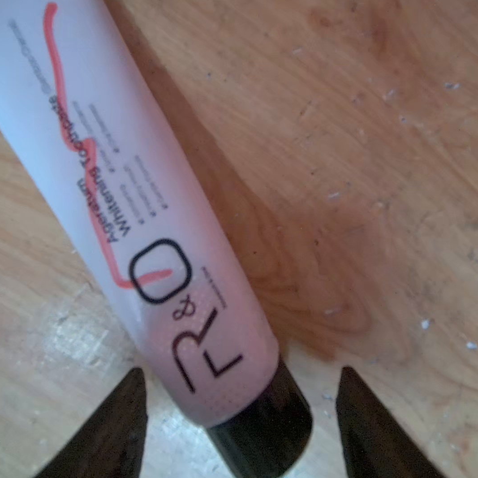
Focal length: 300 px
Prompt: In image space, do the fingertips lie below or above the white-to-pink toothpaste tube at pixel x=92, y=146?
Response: Below

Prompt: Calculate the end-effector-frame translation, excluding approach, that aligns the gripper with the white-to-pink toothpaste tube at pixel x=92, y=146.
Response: Left: 3.8 cm, then up: 6.7 cm

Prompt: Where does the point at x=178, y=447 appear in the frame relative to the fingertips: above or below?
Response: Below

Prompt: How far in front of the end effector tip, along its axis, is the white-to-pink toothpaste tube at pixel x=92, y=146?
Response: ~1.6 cm

